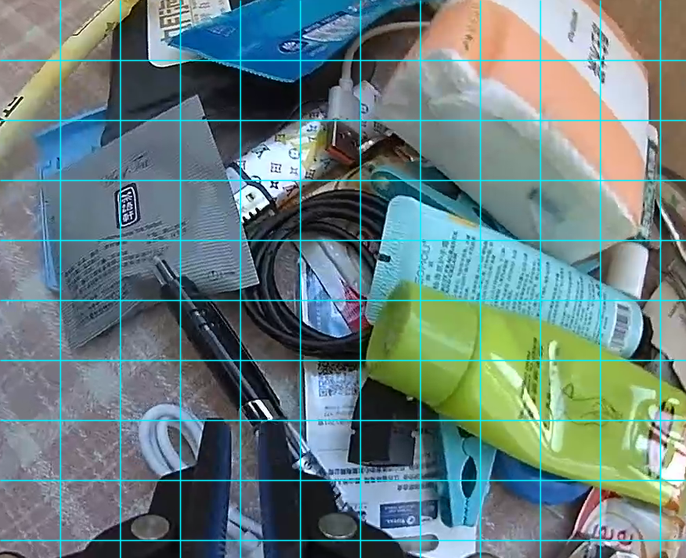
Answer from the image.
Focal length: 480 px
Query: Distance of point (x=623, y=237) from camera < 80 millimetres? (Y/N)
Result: N
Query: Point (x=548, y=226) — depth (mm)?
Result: 142 millimetres
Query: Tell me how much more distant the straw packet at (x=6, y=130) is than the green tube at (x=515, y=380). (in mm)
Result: 35 millimetres
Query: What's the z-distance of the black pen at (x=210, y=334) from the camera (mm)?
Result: 135 millimetres
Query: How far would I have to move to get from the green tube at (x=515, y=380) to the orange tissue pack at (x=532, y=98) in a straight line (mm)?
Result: 73 millimetres
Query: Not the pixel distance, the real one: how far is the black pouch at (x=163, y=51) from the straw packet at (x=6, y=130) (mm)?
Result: 74 millimetres
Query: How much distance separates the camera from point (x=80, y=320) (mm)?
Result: 142 millimetres
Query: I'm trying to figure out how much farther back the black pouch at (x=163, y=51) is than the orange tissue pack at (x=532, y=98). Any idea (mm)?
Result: 62 millimetres
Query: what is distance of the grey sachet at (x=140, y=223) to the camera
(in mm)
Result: 143 millimetres
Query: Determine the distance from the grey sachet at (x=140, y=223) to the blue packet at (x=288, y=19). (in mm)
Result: 107 millimetres
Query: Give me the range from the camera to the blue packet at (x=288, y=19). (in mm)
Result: 180 millimetres
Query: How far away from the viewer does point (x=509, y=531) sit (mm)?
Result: 139 millimetres
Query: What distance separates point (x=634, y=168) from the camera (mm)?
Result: 127 millimetres
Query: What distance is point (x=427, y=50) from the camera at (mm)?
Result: 119 millimetres
